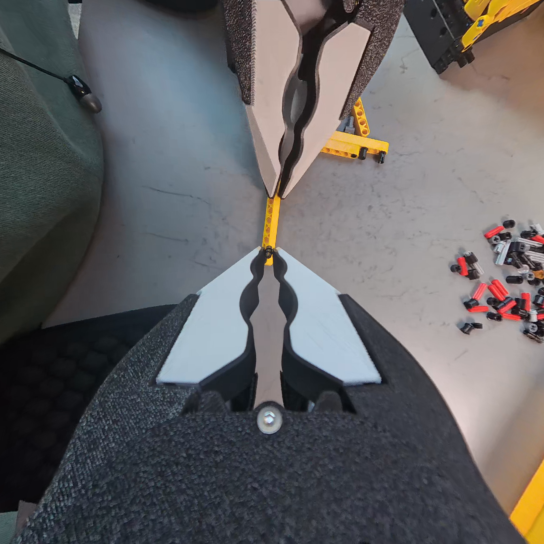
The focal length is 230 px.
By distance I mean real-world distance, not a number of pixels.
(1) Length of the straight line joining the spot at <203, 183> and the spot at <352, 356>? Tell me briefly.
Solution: Close to 17.7 cm.
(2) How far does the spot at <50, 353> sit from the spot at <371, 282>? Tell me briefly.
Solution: 25.2 cm
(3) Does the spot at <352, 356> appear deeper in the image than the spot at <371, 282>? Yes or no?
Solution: No.
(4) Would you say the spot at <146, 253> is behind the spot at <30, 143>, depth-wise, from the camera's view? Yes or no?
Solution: Yes.
